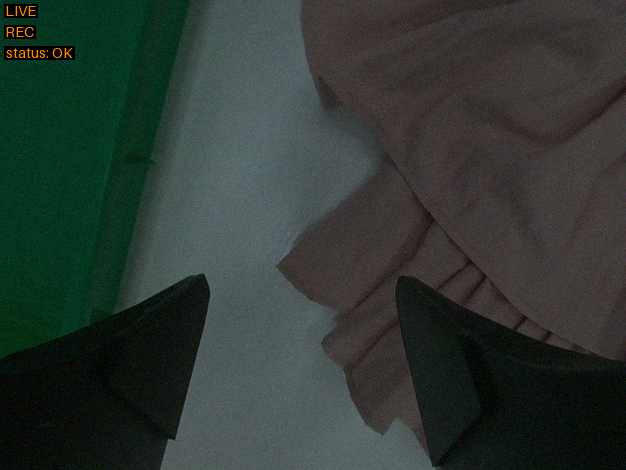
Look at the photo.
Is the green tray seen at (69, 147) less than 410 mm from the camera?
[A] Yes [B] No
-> [A] Yes
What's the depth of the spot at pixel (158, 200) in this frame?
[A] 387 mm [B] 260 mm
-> [B] 260 mm
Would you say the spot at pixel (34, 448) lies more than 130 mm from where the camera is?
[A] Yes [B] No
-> [B] No
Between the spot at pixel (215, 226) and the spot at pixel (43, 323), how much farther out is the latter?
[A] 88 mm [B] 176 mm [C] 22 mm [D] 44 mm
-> [D] 44 mm
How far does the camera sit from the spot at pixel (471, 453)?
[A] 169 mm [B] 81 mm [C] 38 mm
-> [B] 81 mm
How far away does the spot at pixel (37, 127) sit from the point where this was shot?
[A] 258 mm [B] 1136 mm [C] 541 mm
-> [A] 258 mm
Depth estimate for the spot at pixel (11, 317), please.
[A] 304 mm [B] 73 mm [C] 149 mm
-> [A] 304 mm
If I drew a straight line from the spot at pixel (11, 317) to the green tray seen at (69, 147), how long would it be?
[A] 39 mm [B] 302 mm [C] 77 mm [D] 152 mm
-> [D] 152 mm
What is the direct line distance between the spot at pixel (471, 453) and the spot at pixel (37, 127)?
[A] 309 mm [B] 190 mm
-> [A] 309 mm
